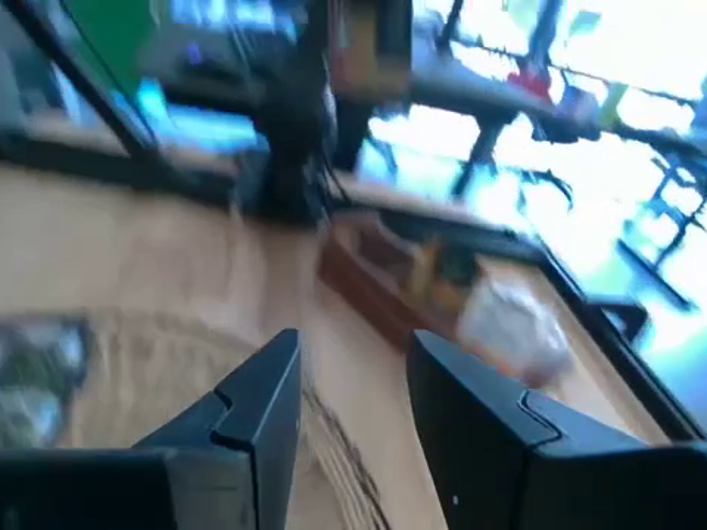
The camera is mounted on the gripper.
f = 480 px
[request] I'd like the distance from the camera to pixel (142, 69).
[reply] Looks like 78.1 centimeters.
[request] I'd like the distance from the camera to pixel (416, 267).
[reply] Looks like 47.6 centimeters.
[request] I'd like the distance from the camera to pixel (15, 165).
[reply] Looks like 52.6 centimeters.
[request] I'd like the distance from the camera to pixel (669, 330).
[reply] Looks like 245.5 centimeters.
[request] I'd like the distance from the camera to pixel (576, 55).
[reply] Looks like 327.8 centimeters.
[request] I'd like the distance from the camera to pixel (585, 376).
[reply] Looks like 48.8 centimeters.
